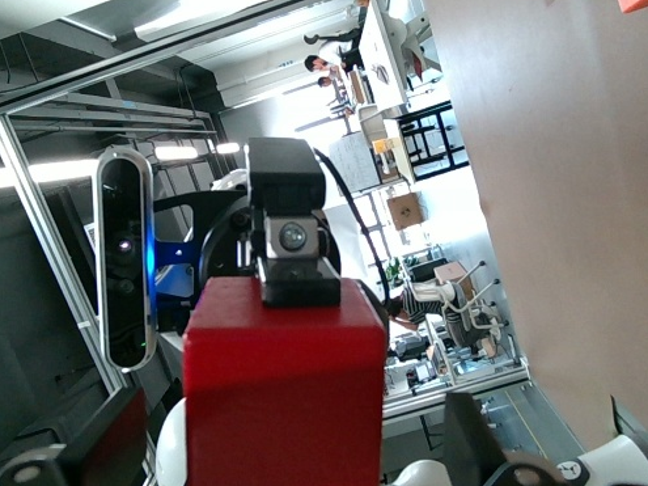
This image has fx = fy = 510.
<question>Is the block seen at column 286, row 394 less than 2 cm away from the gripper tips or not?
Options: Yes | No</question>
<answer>No</answer>
